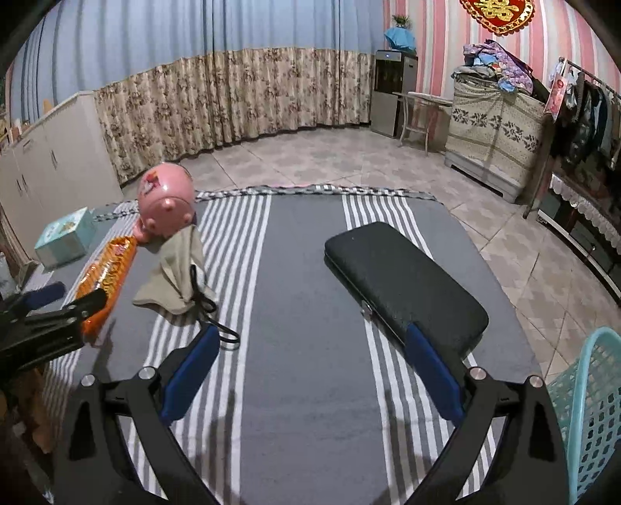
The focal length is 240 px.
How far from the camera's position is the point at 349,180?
142.7cm

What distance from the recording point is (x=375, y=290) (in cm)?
18.0

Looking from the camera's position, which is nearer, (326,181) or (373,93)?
(326,181)

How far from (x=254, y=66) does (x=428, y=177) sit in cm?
180.0

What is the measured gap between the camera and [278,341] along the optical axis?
16.4 centimetres

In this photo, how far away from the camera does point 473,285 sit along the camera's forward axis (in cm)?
19.8

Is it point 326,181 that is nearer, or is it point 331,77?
point 326,181

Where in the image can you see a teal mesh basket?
(590, 412)

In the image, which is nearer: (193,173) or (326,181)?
(326,181)

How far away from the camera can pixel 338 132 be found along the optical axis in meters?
2.340

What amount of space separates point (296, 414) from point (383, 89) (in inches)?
113.25

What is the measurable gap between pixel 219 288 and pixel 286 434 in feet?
0.439

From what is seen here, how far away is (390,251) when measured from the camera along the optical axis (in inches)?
8.27

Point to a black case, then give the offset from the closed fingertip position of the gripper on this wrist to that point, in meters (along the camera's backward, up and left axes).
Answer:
(404, 288), offset (-0.050, 0.010, -0.073)

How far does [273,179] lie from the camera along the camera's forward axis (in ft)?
4.738

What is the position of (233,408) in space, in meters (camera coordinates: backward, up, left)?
(-0.125, -0.099, 0.051)

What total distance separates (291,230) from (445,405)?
22.1 centimetres

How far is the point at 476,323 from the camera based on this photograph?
0.150 metres

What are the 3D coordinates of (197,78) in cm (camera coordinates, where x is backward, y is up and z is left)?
(-143.9, 149.1, 96.5)
